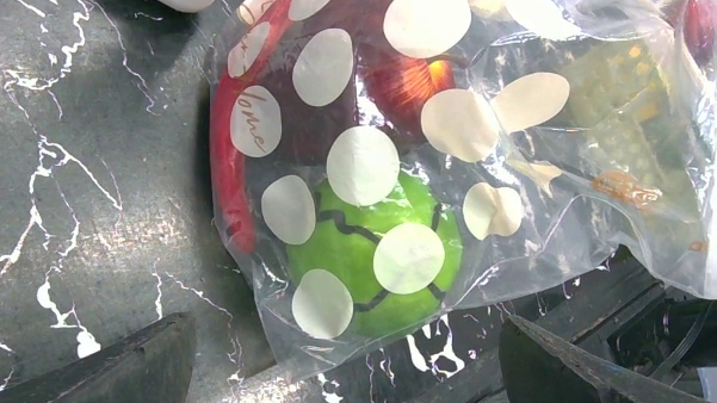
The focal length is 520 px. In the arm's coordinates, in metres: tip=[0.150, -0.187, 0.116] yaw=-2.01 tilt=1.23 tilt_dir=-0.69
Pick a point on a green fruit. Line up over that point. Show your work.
Green fruit: at (339, 248)
Where the gripper would land: (211, 356)
Gap right in the picture ≈ 0.023 m
Gap up in the picture ≈ 0.038 m
Picture right, in the arm's axes = (cos(yaw), sin(yaw)) = (cos(-2.01), sin(-2.01)) = (-0.425, -0.905)
Picture up, in the arm's axes = (-sin(yaw), cos(yaw)) = (0.905, -0.425)
Move = gap right * picture right + gap up * picture up = 0.023 * (-0.425, -0.905) + 0.038 * (0.905, -0.425) = (0.025, -0.037) m
Goal = tip + move = (0.150, -0.187) + (0.025, -0.037) = (0.175, -0.224) m
Distance to move = sqrt(0.025^2 + (-0.037)^2) = 0.045 m
Lined up to begin with (within 0.02 m)? 0.045 >= 0.02, so no
